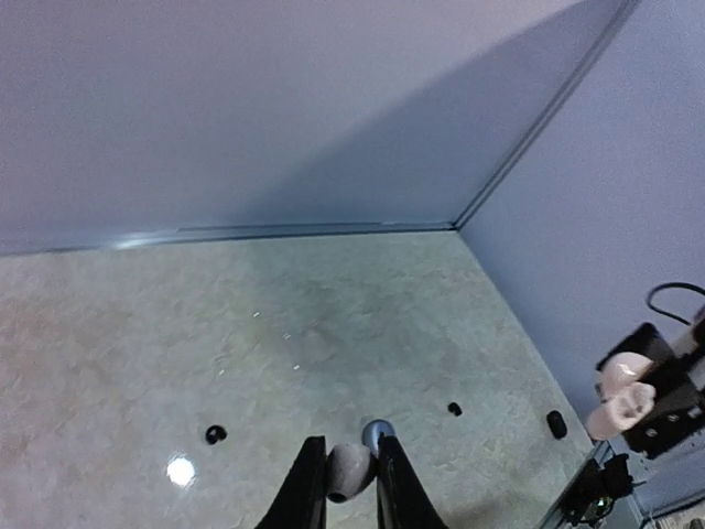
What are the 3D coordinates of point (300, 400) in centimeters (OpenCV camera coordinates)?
(-7.1, 20.2, 51.0)

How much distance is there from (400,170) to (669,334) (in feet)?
2.402

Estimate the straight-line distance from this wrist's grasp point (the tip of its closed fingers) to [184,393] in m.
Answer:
0.426

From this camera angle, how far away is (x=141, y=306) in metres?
0.485

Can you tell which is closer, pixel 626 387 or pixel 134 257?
pixel 626 387

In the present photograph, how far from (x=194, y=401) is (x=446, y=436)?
1.332ft

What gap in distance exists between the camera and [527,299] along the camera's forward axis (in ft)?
3.086

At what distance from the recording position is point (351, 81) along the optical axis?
1.766 ft

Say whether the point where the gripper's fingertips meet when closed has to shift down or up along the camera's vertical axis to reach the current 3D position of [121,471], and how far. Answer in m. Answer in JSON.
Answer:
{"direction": "down", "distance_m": 0.195}

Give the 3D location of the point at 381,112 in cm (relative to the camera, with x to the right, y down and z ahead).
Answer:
(5.6, -25.6, 62.1)

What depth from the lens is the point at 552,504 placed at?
55.3cm

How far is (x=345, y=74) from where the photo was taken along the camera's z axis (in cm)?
52.4

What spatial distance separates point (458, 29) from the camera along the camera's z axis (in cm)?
52.9

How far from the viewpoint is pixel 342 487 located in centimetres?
7.9

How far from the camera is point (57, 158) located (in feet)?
1.292

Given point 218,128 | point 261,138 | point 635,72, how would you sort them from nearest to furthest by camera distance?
point 218,128 < point 261,138 < point 635,72

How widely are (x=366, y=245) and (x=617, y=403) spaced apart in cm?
67.2

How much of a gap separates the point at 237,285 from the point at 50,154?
0.357 meters

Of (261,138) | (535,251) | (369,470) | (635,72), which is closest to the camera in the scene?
(369,470)

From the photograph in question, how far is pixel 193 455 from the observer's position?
0.391 metres

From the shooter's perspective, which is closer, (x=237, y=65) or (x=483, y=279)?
(x=237, y=65)

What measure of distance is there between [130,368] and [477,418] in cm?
58.2

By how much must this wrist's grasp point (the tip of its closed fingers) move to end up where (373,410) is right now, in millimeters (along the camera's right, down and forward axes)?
(38, 182, 458)

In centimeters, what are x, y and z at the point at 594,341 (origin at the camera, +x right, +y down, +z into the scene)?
(61.0, 20.4, 78.6)

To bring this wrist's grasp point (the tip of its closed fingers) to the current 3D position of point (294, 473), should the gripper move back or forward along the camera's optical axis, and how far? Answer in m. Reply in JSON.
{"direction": "back", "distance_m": 0.021}

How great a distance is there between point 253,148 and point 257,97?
0.091 m

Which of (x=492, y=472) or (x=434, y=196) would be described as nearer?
(x=492, y=472)
